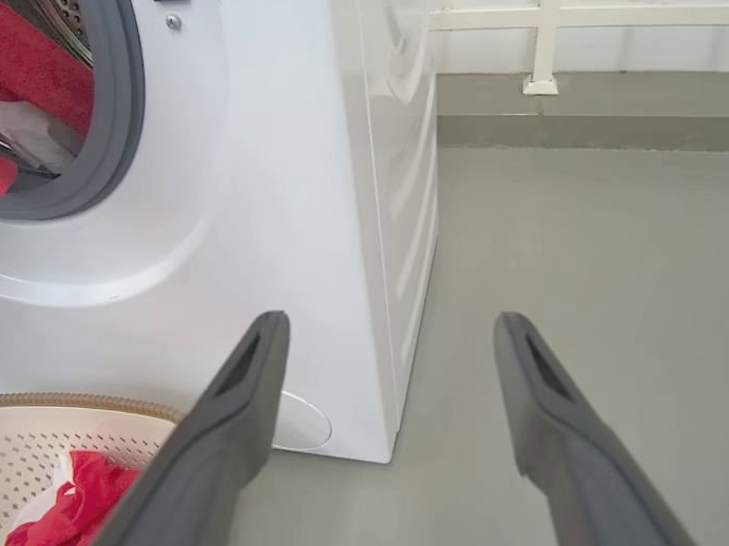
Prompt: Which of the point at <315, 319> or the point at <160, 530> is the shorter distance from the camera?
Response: point at <160, 530>

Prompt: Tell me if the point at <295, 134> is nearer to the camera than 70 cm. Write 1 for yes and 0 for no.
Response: 1

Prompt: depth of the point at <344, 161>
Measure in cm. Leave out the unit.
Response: 32.2

